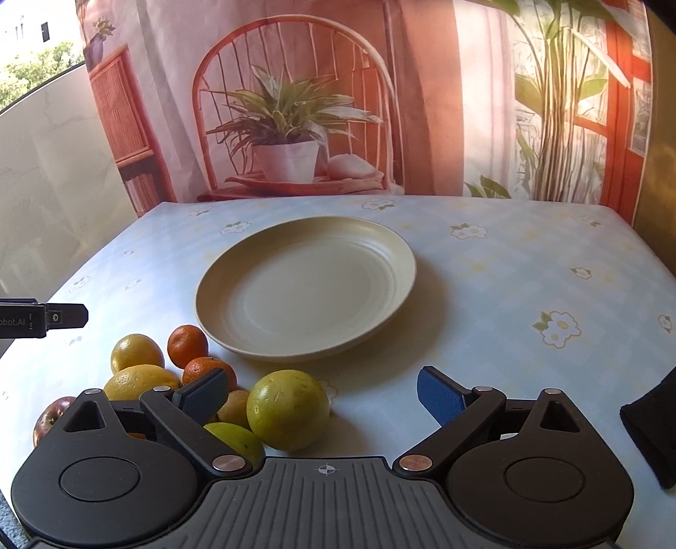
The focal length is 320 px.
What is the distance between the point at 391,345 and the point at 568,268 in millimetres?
212

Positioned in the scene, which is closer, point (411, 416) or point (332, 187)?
point (411, 416)

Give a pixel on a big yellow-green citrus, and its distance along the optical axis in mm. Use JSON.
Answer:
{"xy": [286, 408], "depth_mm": 152}

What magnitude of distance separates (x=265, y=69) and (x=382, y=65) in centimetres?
20.5

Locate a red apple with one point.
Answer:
(48, 419)

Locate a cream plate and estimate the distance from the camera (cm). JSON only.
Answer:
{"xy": [304, 296], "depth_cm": 27.9}

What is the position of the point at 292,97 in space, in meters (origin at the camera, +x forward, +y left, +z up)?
(0.495, 0.077, 0.313)

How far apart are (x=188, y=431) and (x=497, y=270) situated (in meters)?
0.289

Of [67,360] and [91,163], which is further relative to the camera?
[91,163]

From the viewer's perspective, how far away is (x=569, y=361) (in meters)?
0.182

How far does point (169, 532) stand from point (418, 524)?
0.041 metres

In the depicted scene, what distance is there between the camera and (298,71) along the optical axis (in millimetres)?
461

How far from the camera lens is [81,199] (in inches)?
30.11

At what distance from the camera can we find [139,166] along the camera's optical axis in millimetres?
657

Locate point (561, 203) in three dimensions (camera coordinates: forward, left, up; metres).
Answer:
(0.391, -0.344, 0.115)

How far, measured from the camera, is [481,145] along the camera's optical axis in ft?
1.558

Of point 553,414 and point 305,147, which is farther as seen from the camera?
point 305,147

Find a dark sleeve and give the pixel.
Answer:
[656,428]

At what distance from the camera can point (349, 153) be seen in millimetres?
538

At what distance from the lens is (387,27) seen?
1.259ft

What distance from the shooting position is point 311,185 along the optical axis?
59.1cm
